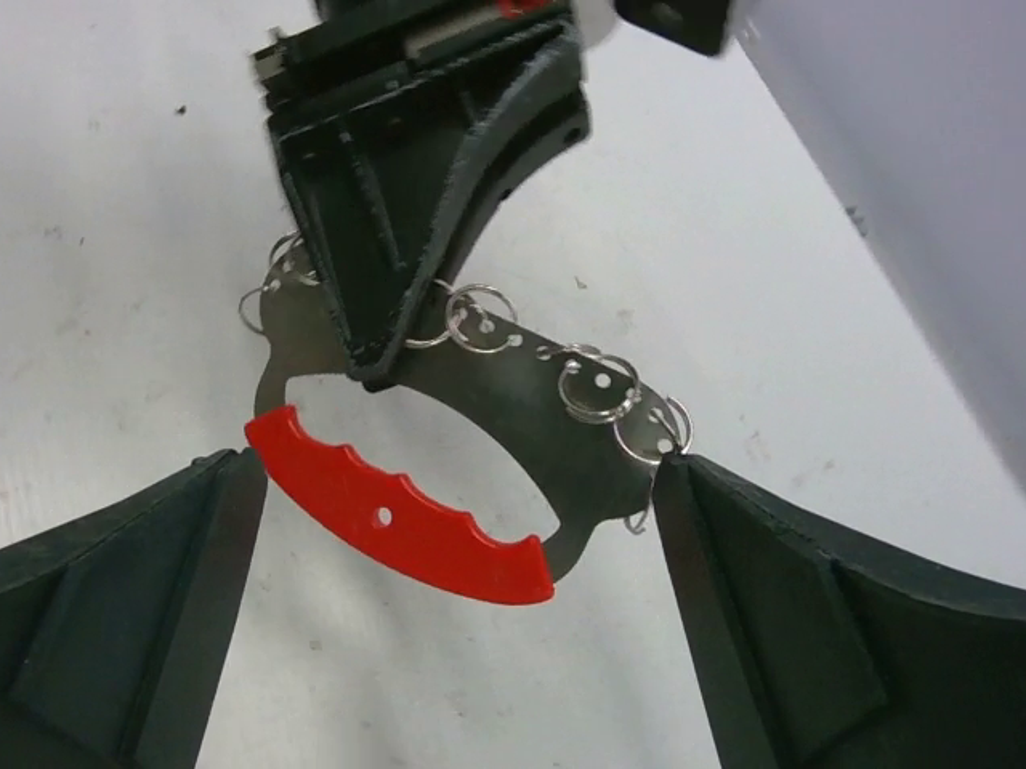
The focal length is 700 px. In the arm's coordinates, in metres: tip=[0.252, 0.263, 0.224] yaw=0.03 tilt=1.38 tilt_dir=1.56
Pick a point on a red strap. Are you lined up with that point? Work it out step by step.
Red strap: at (398, 519)
Spot straight below the gripper: (396, 567)
Gap right in the picture ≈ -0.001 m
Gap up in the picture ≈ 0.013 m
Picture right, in the arm's axes = (cos(yaw), sin(yaw)) = (cos(0.03), sin(0.03)) = (1.000, 0.030)
Picture up, in the arm's axes = (-sin(yaw), cos(yaw)) = (-0.030, 1.000)
Move = gap right * picture right + gap up * picture up = -0.001 * (1.000, 0.030) + 0.013 * (-0.030, 1.000) = (-0.001, 0.013) m
Target = tip + move = (0.252, 0.263) + (-0.001, 0.013) = (0.251, 0.276) m
Distance to move = sqrt((-0.001)^2 + 0.013^2) = 0.013 m
Lined up (within 0.02 m)? 0.013 < 0.02, so yes
